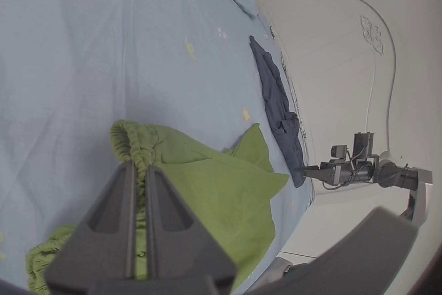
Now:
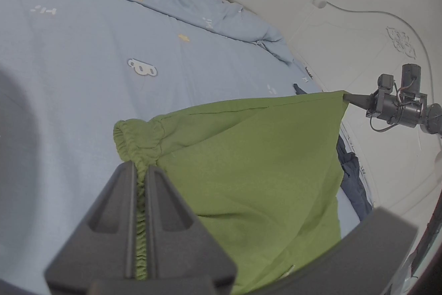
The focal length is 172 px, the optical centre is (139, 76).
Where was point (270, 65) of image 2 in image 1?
[230, 12]
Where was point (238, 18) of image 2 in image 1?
out of view
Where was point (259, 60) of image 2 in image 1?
[220, 5]
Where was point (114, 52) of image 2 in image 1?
out of view
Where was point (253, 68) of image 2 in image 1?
[209, 10]
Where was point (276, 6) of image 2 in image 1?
out of view
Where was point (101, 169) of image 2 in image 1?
[24, 71]
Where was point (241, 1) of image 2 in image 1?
out of view
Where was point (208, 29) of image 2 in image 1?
out of view
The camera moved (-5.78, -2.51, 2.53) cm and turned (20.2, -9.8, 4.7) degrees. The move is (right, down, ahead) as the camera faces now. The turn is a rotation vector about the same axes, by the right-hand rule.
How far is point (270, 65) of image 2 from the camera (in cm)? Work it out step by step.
Same point in image 1: (230, 12)
Lens distortion: too large to triangulate
Depth ~ 56.8 cm
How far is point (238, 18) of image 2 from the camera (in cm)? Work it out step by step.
Same point in image 1: out of view, so can't triangulate
Depth ~ 60.8 cm
